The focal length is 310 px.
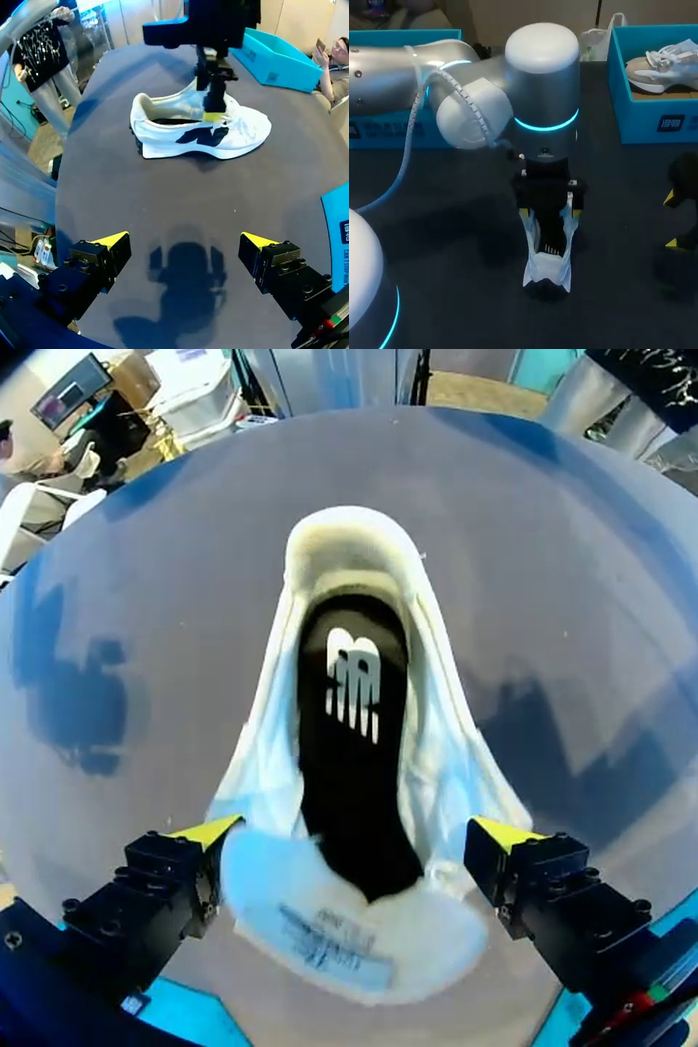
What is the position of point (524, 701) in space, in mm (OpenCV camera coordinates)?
(124, 2, 193)

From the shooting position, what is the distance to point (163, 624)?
223 millimetres

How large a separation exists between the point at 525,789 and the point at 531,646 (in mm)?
104

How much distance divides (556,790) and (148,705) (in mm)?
333

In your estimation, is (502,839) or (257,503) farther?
(257,503)

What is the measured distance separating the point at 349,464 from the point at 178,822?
341 millimetres

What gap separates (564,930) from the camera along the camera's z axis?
1.43 inches

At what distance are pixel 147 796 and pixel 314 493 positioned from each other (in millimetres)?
295

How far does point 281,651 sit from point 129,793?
224mm

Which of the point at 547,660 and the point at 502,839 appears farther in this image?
the point at 547,660

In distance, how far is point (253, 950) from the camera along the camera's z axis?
0.202 m

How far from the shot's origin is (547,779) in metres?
0.187

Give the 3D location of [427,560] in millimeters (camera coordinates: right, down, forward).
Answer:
(57, -101, 204)

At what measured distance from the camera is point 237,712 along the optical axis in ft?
0.696

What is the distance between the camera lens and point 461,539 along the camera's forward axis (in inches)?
7.99

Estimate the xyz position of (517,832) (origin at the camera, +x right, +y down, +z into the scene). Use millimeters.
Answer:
(51, 41, 78)

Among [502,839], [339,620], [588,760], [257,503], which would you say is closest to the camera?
[502,839]

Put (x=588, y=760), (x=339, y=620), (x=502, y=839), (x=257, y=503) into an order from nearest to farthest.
(x=502, y=839) → (x=339, y=620) → (x=588, y=760) → (x=257, y=503)

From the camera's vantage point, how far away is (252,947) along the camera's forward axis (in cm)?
20.2

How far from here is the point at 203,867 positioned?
0.230 feet

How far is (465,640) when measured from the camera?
0.653 ft

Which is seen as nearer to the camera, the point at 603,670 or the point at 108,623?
the point at 603,670

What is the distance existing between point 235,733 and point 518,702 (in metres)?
0.204
